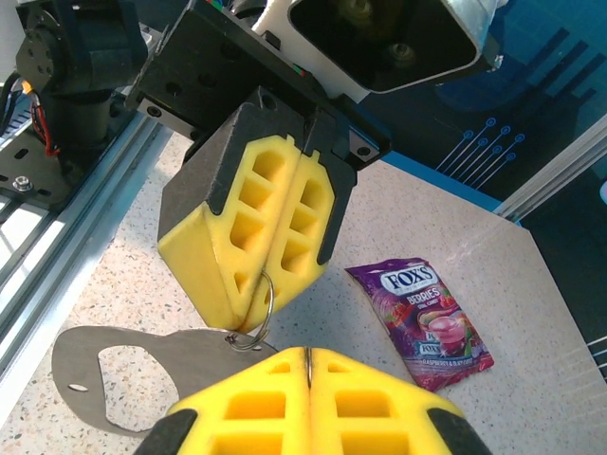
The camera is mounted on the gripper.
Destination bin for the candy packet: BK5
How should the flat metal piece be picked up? Grip its wire ring or thin edge.
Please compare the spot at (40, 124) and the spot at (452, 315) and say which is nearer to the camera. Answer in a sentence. Comparing the spot at (40, 124) with the spot at (452, 315), the nearer to the camera is the spot at (40, 124).
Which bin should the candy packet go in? The candy packet should go in bin BK5.
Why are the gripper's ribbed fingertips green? The ribbed fingertips are yellow, not green.
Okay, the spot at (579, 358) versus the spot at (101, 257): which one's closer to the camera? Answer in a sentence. Of the two, the spot at (579, 358) and the spot at (101, 257), the one nearest the camera is the spot at (101, 257).
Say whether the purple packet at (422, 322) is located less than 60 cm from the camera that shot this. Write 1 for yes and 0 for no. 1
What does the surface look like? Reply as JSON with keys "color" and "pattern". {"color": "off-white", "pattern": "speckled"}
